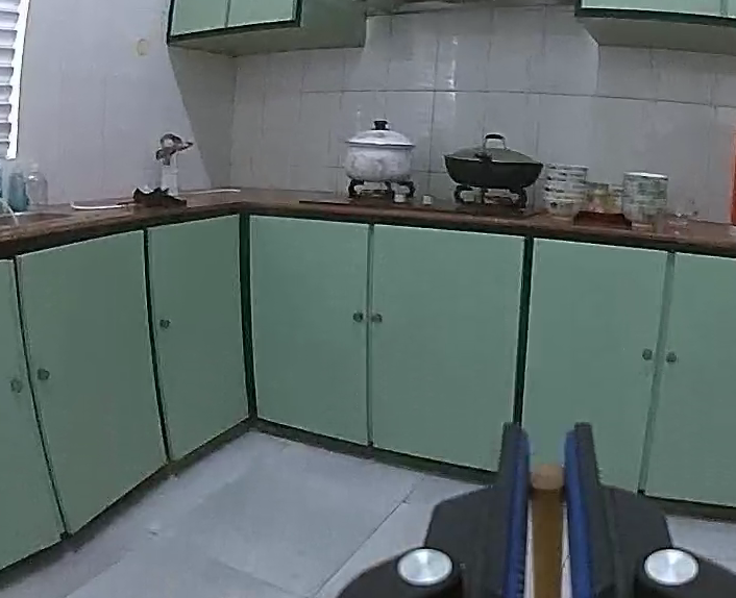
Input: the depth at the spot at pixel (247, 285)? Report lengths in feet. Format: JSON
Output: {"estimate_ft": 6.9}
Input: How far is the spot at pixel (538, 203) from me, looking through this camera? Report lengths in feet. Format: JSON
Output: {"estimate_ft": 6.1}
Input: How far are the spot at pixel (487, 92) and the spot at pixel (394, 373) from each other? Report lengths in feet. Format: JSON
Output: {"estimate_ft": 3.4}
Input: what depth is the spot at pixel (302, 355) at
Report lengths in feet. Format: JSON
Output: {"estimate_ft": 6.7}
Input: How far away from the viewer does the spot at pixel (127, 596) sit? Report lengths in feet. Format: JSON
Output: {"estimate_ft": 4.3}
